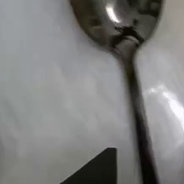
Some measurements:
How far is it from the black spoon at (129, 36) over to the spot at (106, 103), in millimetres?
Around 32 mm.

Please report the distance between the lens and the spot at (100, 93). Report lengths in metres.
That's 0.126 m.

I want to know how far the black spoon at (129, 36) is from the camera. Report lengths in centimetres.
The black spoon at (129, 36) sits about 12.5 cm away.

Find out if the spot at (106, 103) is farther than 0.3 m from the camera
no

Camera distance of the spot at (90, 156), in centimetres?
About 12.0 cm.

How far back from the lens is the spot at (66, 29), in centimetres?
Depth: 13.5 cm.

